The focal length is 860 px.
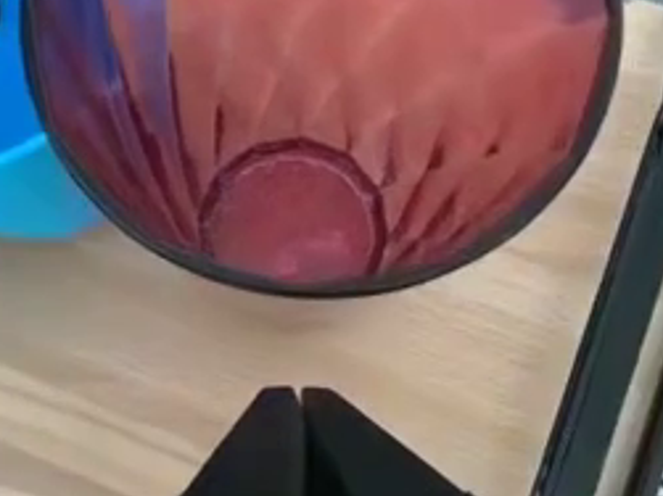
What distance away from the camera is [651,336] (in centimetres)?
43.9

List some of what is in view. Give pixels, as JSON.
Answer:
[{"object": "tumbler", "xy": [315, 35]}]

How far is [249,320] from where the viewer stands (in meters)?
0.280

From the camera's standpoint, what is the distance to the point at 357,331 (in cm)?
28.0

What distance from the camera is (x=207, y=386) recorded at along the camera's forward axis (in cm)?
27.5

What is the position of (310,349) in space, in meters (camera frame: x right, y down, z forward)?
(-0.008, 0.033, 0.279)

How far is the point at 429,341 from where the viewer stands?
281mm

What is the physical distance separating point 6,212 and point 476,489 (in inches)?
6.47

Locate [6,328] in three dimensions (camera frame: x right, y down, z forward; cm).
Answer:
(-10.8, 2.7, 27.4)

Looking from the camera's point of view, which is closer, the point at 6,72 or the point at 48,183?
the point at 48,183

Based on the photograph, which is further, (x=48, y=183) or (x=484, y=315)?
(x=484, y=315)

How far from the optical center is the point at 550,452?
0.881 ft

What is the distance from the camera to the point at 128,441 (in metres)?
0.410

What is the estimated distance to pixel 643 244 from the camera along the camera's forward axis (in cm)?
26.4

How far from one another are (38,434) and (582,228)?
0.889ft

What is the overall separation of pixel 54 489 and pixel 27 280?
6.56 inches

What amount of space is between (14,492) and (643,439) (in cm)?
30.3
